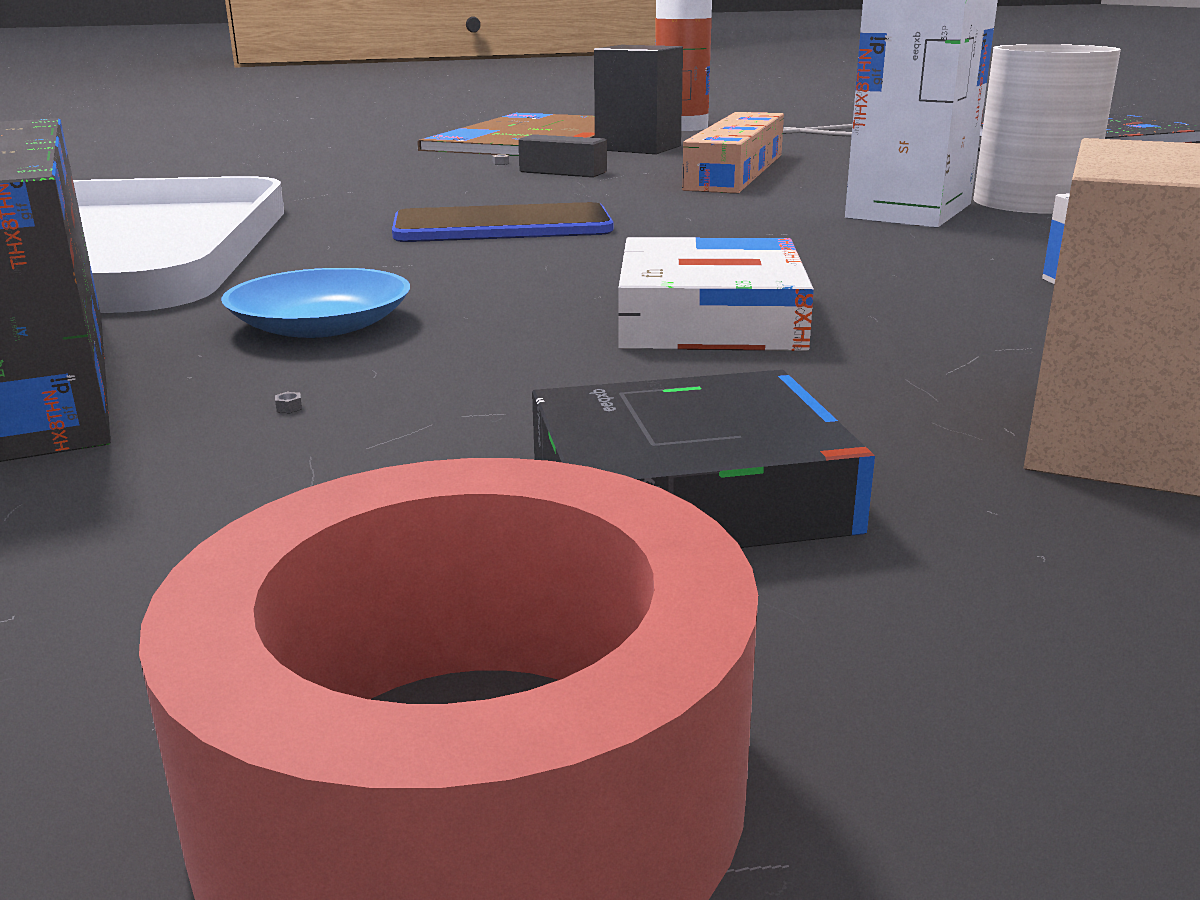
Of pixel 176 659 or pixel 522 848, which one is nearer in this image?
pixel 522 848

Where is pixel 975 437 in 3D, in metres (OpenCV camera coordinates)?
(0.136, -0.005, 0.389)

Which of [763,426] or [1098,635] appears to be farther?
[763,426]

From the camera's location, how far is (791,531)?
31.7 cm

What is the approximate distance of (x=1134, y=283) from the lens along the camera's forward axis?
1.074 ft

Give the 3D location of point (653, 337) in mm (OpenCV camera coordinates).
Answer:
(24, -50, 478)

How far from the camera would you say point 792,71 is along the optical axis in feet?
5.72

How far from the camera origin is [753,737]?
0.24 metres

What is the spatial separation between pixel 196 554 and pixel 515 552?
0.227ft

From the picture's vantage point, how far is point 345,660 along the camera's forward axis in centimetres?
24.3

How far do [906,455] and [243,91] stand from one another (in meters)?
1.40

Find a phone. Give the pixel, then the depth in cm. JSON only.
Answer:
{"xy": [501, 222], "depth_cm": 68.7}

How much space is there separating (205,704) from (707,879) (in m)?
0.09

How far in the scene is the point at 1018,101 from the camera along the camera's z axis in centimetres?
71.9

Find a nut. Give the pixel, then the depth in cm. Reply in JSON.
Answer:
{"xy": [288, 402], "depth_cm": 41.3}

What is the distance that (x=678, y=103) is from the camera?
3.290 feet

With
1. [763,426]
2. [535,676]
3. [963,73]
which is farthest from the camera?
[963,73]

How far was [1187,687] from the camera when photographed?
0.832 ft

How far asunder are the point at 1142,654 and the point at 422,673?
0.18 meters
